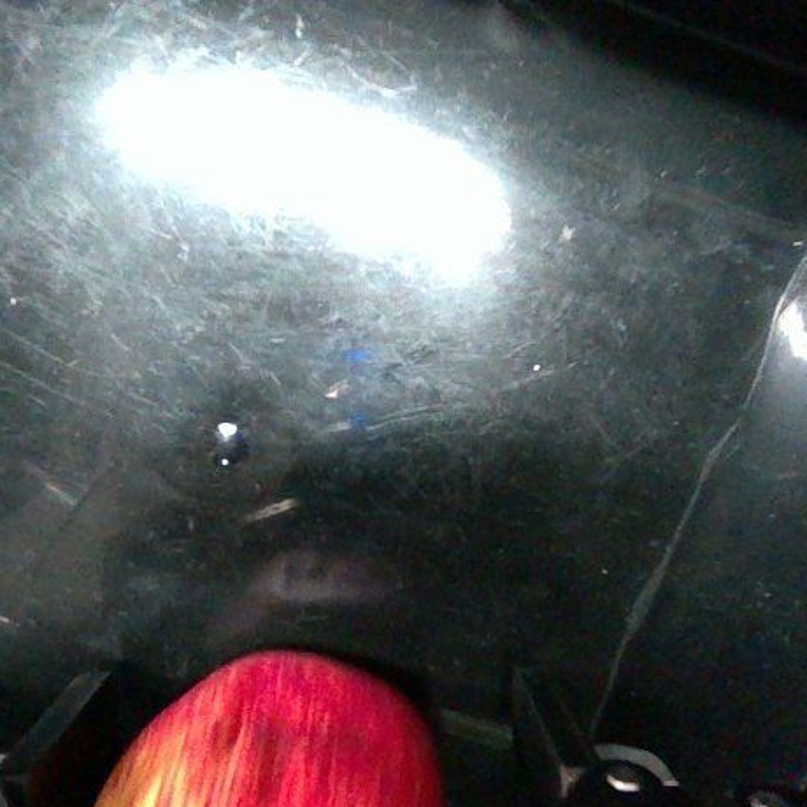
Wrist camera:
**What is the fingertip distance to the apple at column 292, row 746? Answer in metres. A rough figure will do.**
0.05 m.

